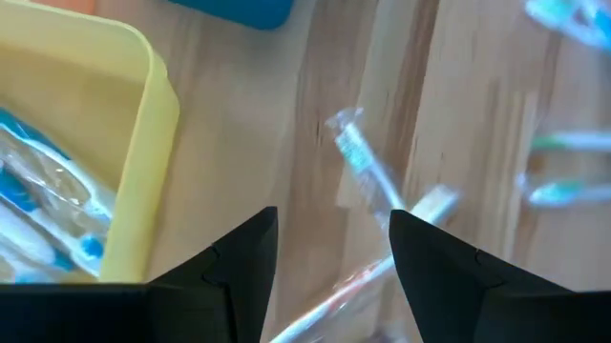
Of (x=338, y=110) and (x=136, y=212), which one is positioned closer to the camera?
(x=136, y=212)

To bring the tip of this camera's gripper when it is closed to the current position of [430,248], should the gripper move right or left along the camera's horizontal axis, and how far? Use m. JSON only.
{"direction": "right", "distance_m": 0.021}

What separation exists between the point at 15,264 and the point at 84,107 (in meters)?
0.102

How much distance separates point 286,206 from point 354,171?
52 millimetres

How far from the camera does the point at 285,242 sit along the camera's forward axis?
0.206 m

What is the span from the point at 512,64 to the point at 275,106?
0.178 metres

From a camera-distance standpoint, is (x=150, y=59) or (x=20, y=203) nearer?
(x=150, y=59)

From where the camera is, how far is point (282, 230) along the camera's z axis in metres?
0.206

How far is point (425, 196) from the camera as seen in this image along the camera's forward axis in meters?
0.216

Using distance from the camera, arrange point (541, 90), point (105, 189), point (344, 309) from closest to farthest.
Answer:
point (105, 189) < point (344, 309) < point (541, 90)

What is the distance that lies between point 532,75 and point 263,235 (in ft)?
0.814

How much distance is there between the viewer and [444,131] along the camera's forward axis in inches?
8.66

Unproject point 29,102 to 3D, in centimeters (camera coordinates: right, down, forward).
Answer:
(-17.5, -4.5, 19.2)

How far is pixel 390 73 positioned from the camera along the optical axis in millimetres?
219

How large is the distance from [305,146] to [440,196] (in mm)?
102

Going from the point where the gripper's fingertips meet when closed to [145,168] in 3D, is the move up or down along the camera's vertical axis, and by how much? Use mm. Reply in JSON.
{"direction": "up", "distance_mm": 22}

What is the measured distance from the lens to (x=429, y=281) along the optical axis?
0.079 metres

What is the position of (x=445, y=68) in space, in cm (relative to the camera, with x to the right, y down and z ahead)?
(10.0, -7.7, 22.3)

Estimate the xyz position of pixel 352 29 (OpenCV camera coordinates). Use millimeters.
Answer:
(32, -103, 218)

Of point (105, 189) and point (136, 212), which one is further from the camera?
point (105, 189)

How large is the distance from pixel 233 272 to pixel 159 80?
12.9cm

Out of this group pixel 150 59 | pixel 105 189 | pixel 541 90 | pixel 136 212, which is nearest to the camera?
pixel 150 59

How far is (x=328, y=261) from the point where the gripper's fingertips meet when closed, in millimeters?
106

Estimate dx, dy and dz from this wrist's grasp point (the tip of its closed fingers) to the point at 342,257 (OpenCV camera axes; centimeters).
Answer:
(1.3, 3.8, 9.9)

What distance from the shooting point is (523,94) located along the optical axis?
8.93 inches

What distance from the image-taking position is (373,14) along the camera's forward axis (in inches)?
8.65

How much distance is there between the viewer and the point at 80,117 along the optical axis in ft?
0.638
